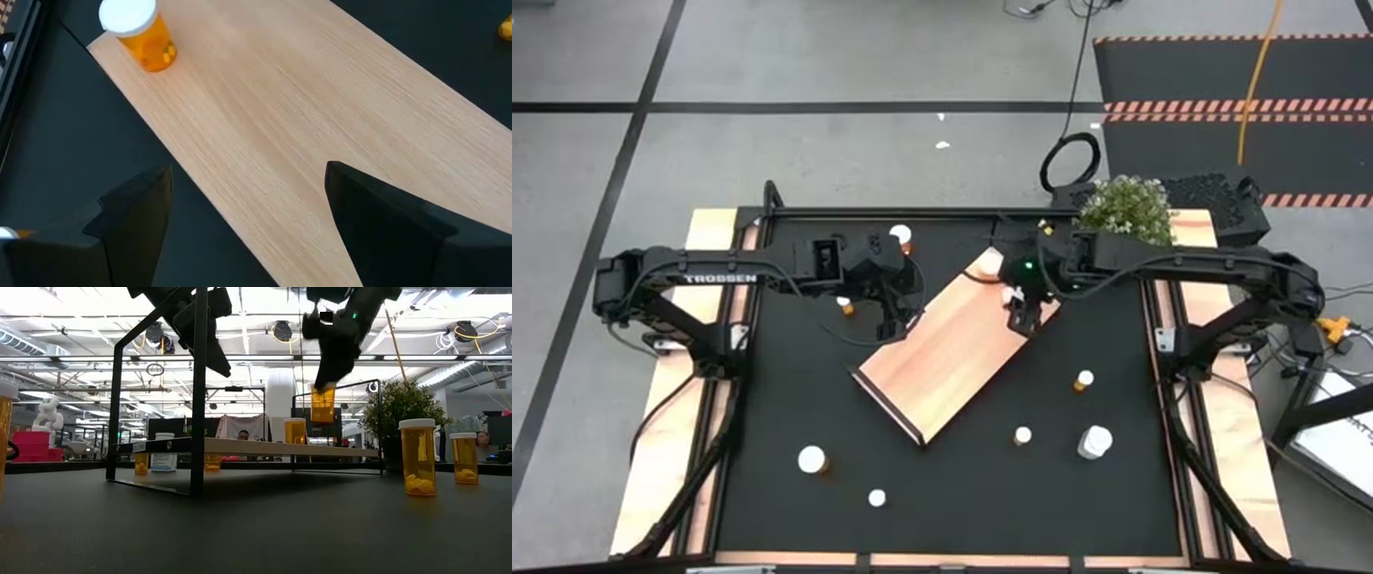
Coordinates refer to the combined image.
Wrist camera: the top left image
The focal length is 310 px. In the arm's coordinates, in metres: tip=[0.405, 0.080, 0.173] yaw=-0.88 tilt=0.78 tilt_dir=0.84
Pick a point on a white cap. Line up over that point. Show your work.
White cap: at (139, 28)
Spot straight below the gripper: (258, 223)
Gap right in the image ≈ -0.075 m
Gap up in the image ≈ 0.129 m
Image right, in the arm's axes = (cos(yaw), sin(yaw)) = (cos(-0.88), sin(-0.88)) = (0.637, -0.771)
Image up, in the arm's axes = (-sin(yaw), cos(yaw)) = (0.771, 0.637)
Move = gap right × image right + gap up × image up = -0.075 × (0.637, -0.771) + 0.129 × (0.771, 0.637) = (0.052, 0.140) m
Goal = tip + move = (0.405, 0.080) + (0.052, 0.140) = (0.457, 0.220) m
Distance to move = √(0.052² + 0.140²) = 0.149 m
Already lined up (within 0.02 m)? 0.149 ≥ 0.02, so no
